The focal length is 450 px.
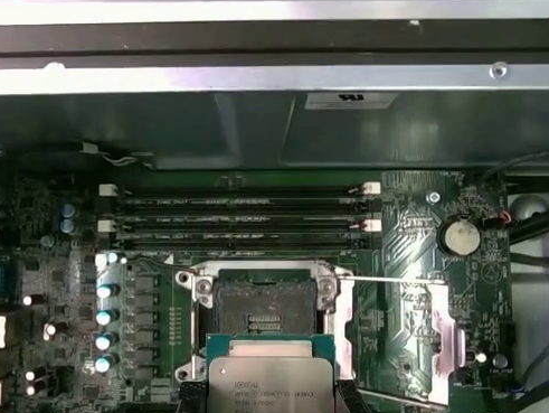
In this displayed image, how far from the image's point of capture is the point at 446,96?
124 millimetres

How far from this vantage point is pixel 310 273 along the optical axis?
0.840 ft

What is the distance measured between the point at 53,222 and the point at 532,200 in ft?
0.964

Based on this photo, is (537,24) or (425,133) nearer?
(537,24)

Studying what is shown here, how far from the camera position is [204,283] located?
0.251 meters

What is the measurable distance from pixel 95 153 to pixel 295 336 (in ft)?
0.460

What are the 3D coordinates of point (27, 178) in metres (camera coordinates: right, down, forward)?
(-0.148, -0.017, 0.257)

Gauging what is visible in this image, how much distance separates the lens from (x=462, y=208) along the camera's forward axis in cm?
26.7

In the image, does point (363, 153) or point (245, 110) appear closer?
point (245, 110)

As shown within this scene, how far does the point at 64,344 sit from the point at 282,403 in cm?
16.0

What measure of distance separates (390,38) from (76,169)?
199 millimetres

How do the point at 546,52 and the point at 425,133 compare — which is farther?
the point at 425,133

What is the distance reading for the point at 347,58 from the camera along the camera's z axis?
0.382ft

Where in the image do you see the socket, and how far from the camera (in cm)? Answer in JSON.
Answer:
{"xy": [257, 312], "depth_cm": 25.2}

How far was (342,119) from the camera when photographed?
6.99 inches

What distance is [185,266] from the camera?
0.835 ft

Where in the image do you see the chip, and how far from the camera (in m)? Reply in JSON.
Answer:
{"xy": [271, 411], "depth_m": 0.147}

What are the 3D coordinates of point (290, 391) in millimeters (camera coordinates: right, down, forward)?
(5, 62, 148)

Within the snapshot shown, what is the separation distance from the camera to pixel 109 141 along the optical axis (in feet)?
0.664
